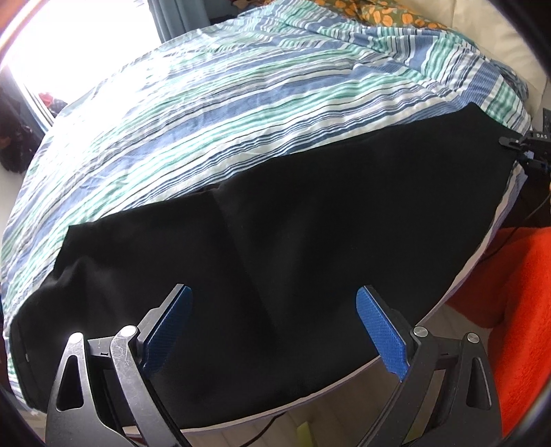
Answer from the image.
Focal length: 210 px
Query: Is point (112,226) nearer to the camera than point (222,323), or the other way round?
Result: point (222,323)
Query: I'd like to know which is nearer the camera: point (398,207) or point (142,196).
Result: point (398,207)
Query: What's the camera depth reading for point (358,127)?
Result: 230 mm
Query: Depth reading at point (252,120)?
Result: 272 mm
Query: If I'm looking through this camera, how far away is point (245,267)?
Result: 160 mm
